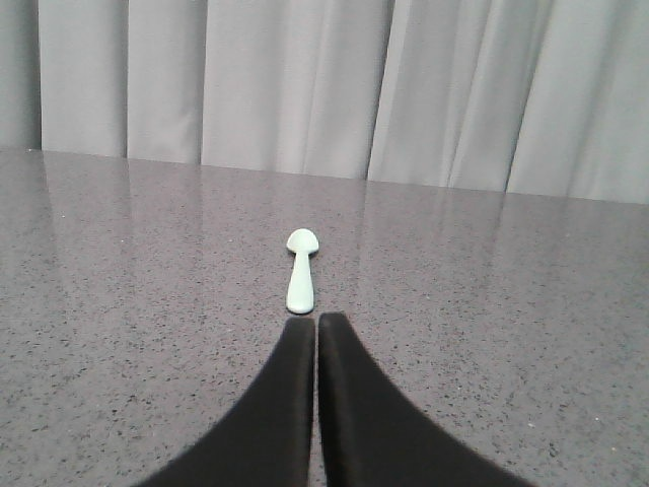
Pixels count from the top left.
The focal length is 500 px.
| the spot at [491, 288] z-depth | 470 millimetres. |
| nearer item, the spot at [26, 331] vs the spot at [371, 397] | The spot at [371, 397]. |
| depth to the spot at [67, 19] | 745 millimetres. |
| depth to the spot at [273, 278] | 450 millimetres. |
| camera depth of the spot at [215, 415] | 282 millimetres. |
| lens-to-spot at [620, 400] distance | 327 millimetres. |
